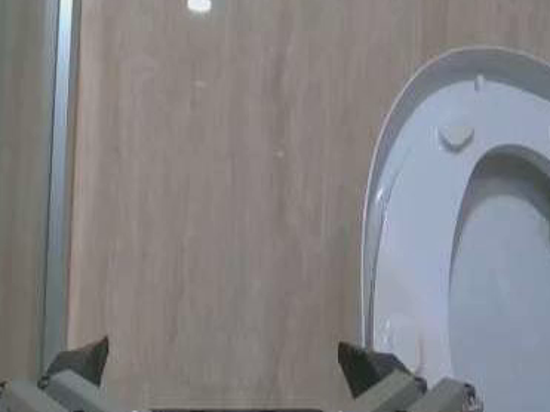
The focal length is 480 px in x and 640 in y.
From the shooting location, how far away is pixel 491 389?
1.930 ft

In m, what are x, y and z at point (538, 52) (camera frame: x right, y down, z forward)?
(0.472, -0.210, 0.945)

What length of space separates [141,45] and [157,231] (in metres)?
0.249

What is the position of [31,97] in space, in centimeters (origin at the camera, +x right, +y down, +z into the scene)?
(-37.4, -12.6, 69.1)

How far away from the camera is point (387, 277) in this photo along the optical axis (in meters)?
0.535

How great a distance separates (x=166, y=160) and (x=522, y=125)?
0.528 meters

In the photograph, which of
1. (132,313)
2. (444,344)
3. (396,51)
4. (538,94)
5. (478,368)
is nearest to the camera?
(444,344)

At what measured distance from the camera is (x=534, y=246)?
24.78 inches

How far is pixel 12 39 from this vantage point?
0.612 metres

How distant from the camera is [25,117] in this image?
671mm

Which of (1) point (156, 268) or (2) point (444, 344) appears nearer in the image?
(2) point (444, 344)

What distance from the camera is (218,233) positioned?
0.836 m

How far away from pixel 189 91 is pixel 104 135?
16.0cm

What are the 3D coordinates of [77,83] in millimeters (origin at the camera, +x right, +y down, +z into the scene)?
(-347, -161, 801)

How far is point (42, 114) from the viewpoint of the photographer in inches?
29.24

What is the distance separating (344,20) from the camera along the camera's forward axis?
0.889 m

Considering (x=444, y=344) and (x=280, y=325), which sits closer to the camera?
(x=444, y=344)

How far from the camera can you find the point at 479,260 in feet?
2.019

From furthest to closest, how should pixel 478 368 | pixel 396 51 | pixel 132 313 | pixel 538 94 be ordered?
pixel 396 51 > pixel 132 313 > pixel 538 94 > pixel 478 368

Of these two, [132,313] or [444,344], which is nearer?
[444,344]

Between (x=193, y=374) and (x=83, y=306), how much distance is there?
0.208 meters

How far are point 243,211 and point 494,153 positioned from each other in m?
0.394

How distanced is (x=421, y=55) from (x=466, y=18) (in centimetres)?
9.9
